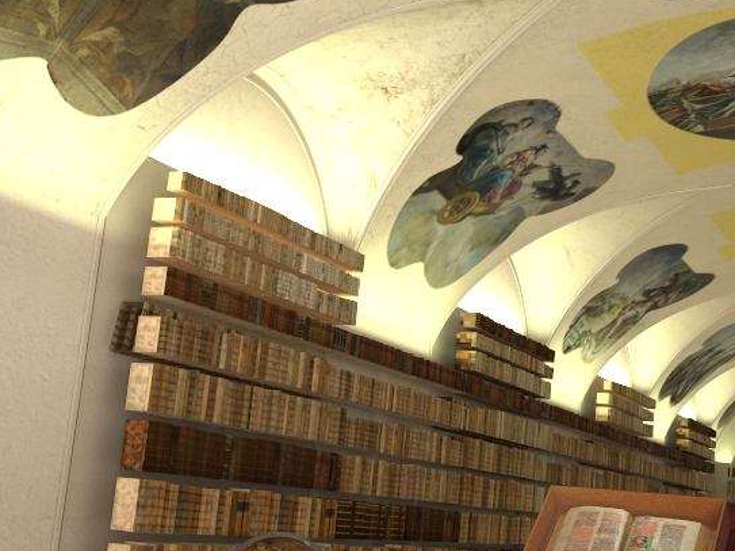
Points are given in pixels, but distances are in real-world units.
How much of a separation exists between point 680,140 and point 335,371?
636 cm

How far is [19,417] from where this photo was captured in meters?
10.7

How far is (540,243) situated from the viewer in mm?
21408

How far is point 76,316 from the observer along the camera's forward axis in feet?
37.4

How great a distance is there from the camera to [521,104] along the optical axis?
15.1 metres

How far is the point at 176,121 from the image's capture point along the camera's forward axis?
11.9 metres

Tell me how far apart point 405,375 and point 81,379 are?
6.30 meters

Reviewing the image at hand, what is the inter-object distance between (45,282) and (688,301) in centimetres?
1753

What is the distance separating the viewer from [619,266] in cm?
2183

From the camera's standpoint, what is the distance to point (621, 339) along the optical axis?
2531 centimetres

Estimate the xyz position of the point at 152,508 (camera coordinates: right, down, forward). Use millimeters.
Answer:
(-2043, 2217, 11526)

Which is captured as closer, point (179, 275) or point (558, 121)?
point (179, 275)

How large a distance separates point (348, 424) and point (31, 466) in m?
4.94

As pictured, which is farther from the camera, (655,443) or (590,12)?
(655,443)

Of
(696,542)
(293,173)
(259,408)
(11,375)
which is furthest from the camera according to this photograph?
(293,173)

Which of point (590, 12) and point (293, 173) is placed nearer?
point (590, 12)

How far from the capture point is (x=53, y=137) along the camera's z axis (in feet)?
35.6

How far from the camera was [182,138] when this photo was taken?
42.7ft

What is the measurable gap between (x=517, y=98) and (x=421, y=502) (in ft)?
22.4

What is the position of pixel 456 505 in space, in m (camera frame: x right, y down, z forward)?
(1.48, 3.79, 19.69)

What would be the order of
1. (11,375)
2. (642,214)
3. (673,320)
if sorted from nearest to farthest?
(11,375) < (642,214) < (673,320)

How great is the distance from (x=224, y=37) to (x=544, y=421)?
12911 mm

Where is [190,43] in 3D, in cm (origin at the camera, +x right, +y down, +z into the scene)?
(-165, -216, 1135)
